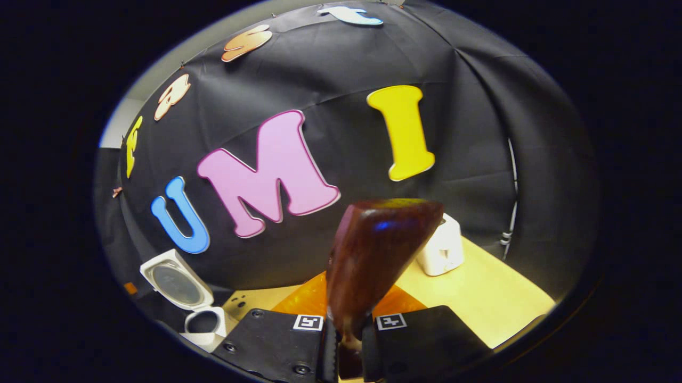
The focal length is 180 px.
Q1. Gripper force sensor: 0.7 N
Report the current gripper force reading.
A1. The gripper force reading is 0.7 N.

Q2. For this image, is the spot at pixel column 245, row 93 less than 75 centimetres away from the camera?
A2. yes

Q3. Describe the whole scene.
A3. A wide, round fisheye view shows a black gripper holding a glossy dark reddish-brown object above a light yellowish tabletop. A white object with an open round lid sits on the left, and a small white object sits to the right. Behind them hangs a black cloth backdrop with colourful letters, including a blue U, a pink-purple M and a yellow I.

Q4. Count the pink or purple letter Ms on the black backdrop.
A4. There is one pink-purple letter M on the backdrop.

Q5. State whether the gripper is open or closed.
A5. The gripper is closed around a glossy reddish-brown object.

